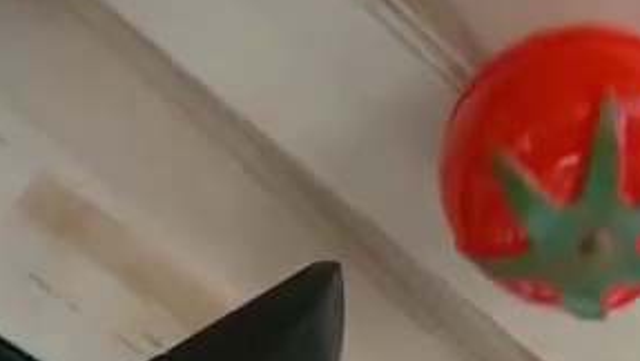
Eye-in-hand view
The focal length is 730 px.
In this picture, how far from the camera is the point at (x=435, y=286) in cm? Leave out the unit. 18.1
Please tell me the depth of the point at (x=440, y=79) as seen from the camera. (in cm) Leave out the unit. 15.6
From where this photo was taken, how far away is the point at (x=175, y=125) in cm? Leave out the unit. 17.4
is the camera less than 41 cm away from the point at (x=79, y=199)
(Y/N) Y
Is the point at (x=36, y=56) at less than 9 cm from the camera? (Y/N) N
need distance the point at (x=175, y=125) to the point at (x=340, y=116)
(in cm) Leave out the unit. 3.8
